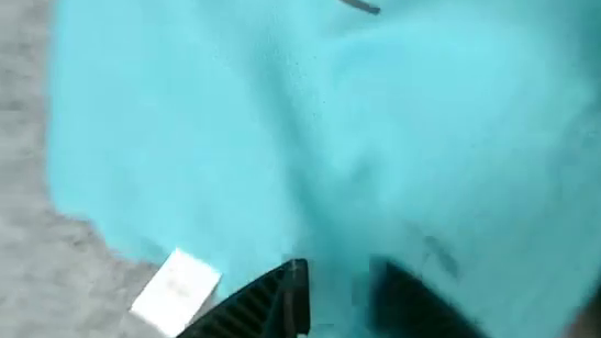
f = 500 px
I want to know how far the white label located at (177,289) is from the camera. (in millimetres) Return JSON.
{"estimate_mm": 149}
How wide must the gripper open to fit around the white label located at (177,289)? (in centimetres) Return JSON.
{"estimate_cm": 1.7}
